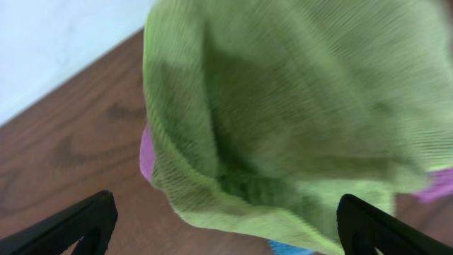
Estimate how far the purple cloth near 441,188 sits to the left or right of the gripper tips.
127mm to the right
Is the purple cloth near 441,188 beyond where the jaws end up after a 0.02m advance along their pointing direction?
yes
